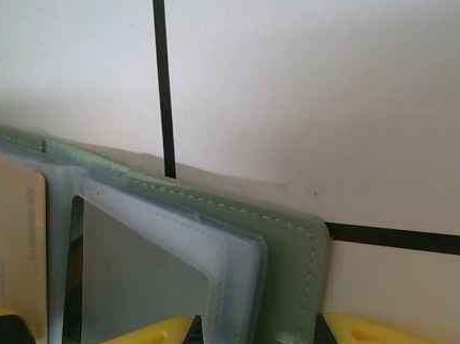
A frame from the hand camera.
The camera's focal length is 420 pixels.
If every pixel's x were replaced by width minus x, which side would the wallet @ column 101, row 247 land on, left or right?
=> right
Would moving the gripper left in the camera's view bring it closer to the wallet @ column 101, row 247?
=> yes
